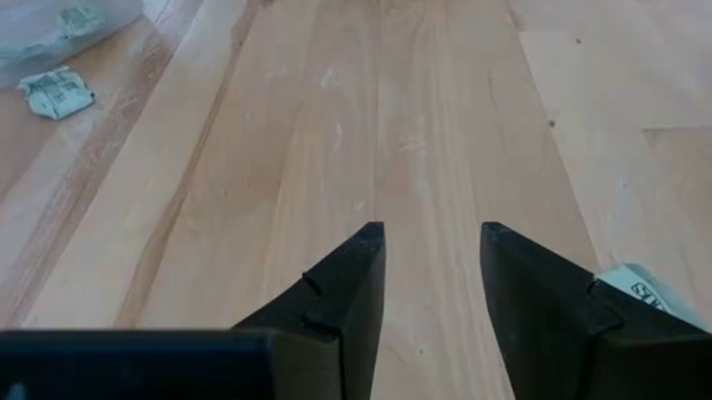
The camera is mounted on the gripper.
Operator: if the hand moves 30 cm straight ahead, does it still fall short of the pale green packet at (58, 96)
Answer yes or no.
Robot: no
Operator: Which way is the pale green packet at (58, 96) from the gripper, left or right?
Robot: left
